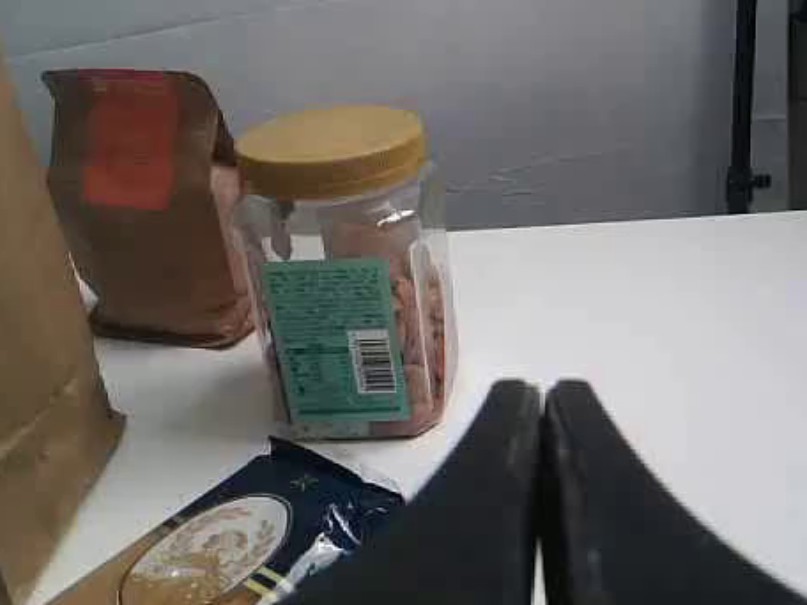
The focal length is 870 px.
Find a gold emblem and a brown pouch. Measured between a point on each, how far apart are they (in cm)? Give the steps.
Gold emblem: at (204, 565), depth: about 36.3 cm
Brown pouch: at (144, 200), depth: about 55.7 cm
Gap in the image plane: about 19.4 cm
Depth gap = 55.7 - 36.3 = 19.4 cm
Straight-line distance = sqrt(gap in the image plane^2 + depth gap^2) = sqrt(19.4^2 + 19.4^2) = 27.4 cm
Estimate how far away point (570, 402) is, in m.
0.109
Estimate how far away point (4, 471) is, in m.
0.373
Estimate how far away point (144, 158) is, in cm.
55.3
